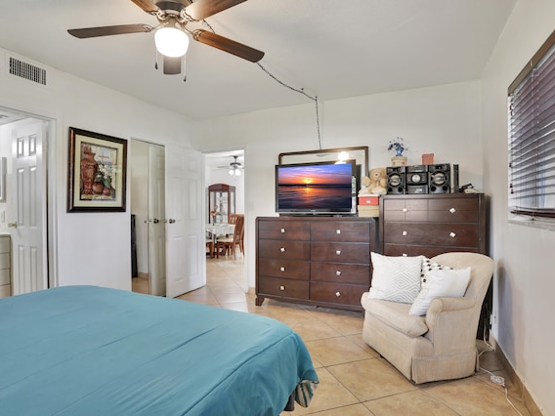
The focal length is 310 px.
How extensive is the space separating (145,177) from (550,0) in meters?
4.79

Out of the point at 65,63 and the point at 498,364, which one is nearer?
the point at 498,364

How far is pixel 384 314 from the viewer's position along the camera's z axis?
2.33 metres

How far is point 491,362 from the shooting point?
239 cm

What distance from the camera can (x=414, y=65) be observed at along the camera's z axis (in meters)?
2.96

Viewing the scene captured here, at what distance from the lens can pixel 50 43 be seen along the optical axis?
2480 millimetres

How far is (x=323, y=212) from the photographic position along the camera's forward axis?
3.71 meters

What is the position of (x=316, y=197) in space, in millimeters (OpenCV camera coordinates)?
(457, -123, 3742)

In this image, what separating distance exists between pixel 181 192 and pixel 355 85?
104 inches

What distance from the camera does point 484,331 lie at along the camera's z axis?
109 inches

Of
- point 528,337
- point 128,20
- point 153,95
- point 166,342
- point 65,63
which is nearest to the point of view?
point 166,342

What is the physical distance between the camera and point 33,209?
3.11 m

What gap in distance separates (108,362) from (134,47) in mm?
2493

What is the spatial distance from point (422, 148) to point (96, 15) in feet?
10.6

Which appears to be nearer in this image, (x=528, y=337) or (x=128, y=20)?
(x=528, y=337)

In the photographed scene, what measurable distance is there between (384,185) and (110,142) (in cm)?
304

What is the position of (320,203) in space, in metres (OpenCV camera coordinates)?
(0.50, -0.05, 3.72)

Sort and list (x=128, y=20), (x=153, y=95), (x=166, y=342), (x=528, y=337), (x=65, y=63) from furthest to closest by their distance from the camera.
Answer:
(x=153, y=95), (x=65, y=63), (x=128, y=20), (x=528, y=337), (x=166, y=342)

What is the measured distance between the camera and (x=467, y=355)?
85.0 inches

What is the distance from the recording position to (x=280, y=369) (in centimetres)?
112

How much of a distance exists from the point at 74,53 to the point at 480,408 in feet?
12.8

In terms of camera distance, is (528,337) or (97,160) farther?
(97,160)

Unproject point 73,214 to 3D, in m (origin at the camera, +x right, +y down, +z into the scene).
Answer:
(-2.04, 0.06, 3.09)
